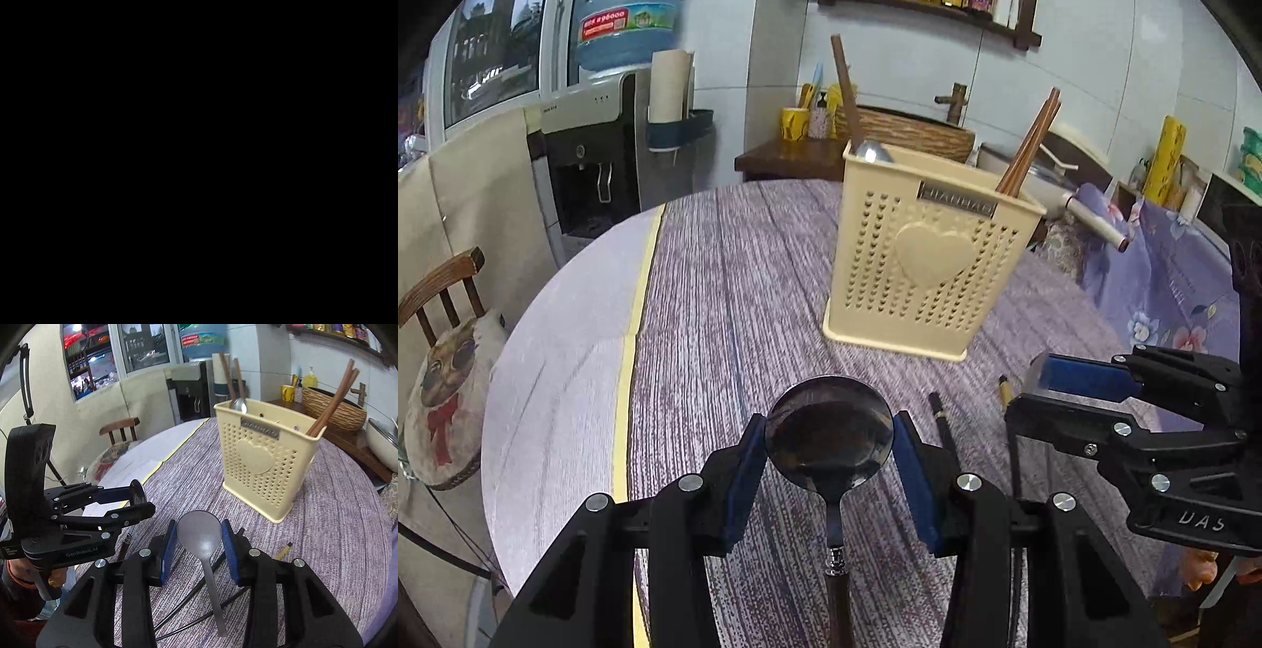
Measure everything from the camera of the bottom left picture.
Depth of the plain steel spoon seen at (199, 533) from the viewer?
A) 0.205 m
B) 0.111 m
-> B
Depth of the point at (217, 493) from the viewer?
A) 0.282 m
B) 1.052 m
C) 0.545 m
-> A
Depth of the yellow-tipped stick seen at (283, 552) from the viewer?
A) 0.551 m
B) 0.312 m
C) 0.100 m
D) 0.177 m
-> D
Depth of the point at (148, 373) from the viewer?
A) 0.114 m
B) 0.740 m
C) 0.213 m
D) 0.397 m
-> B
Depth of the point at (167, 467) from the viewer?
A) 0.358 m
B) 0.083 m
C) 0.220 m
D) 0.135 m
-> A
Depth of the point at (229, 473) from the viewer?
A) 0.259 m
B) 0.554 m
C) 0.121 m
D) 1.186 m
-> A
